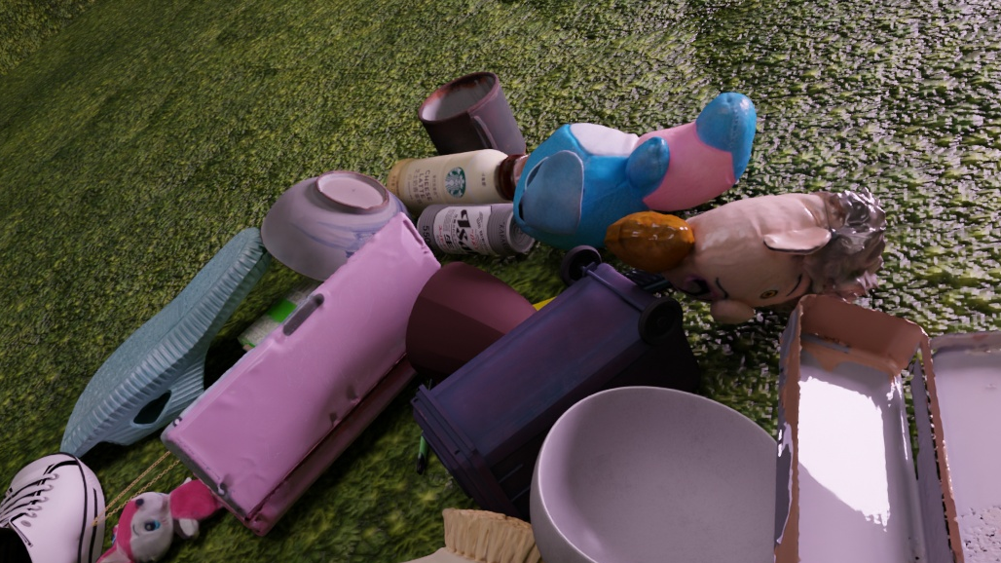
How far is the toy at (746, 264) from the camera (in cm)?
53.1
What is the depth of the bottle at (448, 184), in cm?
82.2
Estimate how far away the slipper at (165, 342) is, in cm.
82.0
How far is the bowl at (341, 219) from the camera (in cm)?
79.6
